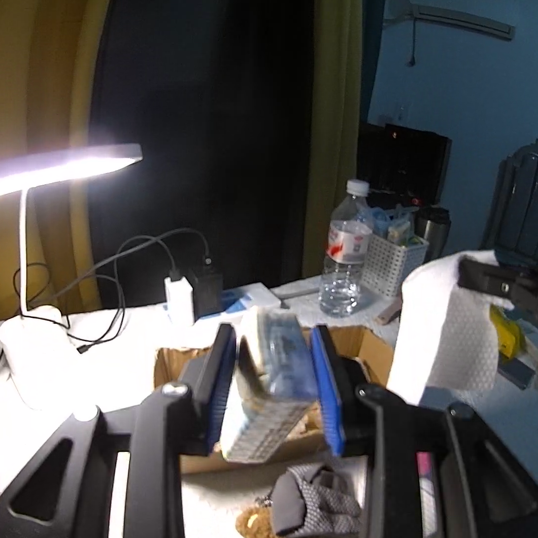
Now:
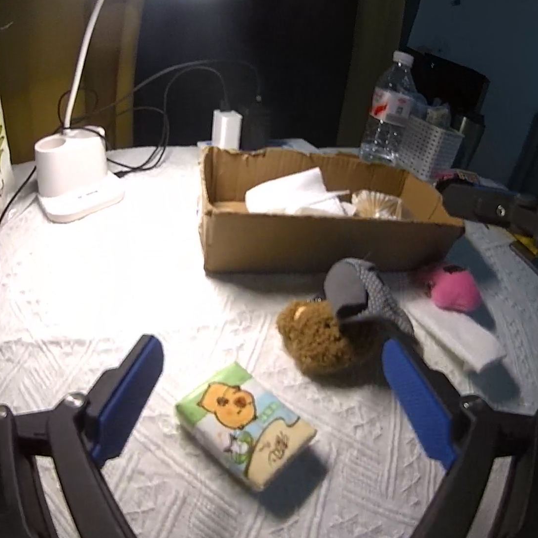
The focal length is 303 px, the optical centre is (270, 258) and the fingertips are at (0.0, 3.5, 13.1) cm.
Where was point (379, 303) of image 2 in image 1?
[313, 522]
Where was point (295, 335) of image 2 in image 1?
[250, 537]
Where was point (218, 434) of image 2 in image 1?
out of view
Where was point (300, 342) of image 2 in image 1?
out of view
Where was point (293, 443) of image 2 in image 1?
out of view
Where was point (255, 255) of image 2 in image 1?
[212, 463]
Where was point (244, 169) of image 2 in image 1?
[196, 360]
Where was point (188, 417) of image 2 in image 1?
out of view
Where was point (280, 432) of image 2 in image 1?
out of view
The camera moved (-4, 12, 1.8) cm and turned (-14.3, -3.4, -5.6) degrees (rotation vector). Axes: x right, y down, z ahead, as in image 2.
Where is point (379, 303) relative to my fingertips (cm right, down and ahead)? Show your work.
In image 1: (313, 522)
Lens distortion: too large to triangulate
Depth by eye ≈ 17.3 cm
Right of the camera ≈ 6.6 cm
Down from the camera ≈ 2.7 cm
Offset = (right, down, depth) - fingertips = (6.6, 2.7, 17.3) - (0.0, 3.5, 13.1) = (6.6, -0.8, 4.2) cm
Between the fingers? no
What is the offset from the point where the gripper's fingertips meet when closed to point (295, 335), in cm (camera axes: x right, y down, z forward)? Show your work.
In image 1: (250, 537)
Lens distortion: too large to triangulate
Depth by eye ≈ 19.2 cm
Right of the camera = (x - centre x) * depth / focal length = (295 - 270) * 19.2 / 303 = 1.6 cm
Down from the camera = (y - centre y) * depth / focal length = (335 - 258) * 19.2 / 303 = 4.9 cm
Offset = (right, down, depth) - fingertips = (1.6, 4.9, 19.2) - (0.0, 3.5, 13.1) = (1.6, 1.4, 6.1) cm
Between the fingers? no
